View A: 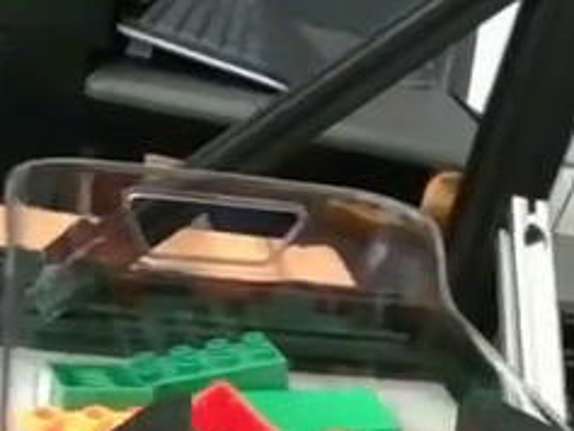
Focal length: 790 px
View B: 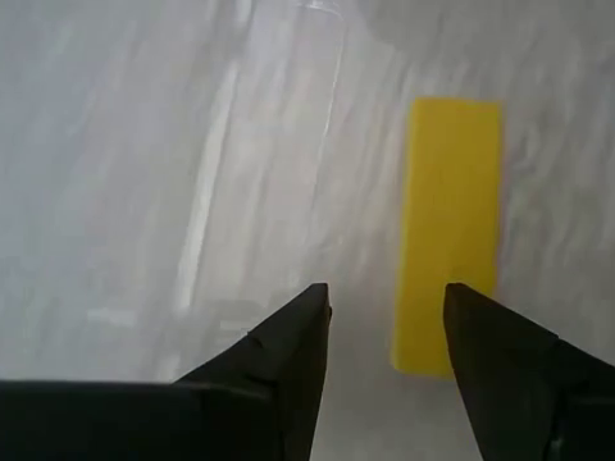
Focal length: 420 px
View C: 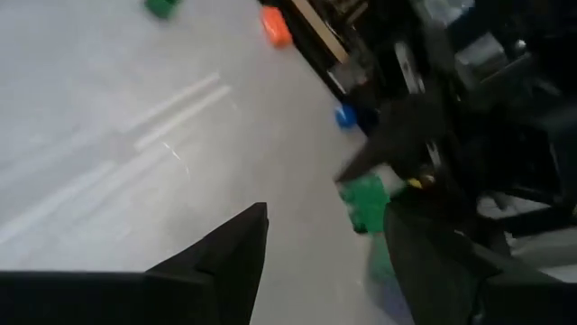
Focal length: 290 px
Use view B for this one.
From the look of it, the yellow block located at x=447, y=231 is eleven centimetres from the camera.
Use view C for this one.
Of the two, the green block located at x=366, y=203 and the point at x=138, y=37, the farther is the point at x=138, y=37.
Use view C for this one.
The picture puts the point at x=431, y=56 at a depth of eighteen centimetres.
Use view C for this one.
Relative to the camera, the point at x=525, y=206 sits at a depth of fifty-four centimetres.
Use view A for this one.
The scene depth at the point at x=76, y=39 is sixty-four centimetres.
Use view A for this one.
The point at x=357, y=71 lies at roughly thirty-six centimetres from the camera.
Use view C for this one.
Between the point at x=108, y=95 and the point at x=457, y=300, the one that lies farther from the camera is the point at x=108, y=95.
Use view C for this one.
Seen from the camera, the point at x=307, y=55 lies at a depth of fifty-four centimetres.
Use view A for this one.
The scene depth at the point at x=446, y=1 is thirty-five centimetres.
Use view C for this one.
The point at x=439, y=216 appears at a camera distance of twenty centimetres.
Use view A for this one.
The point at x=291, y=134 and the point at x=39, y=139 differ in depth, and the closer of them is the point at x=291, y=134.
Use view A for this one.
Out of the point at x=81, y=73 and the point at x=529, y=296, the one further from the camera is the point at x=81, y=73.
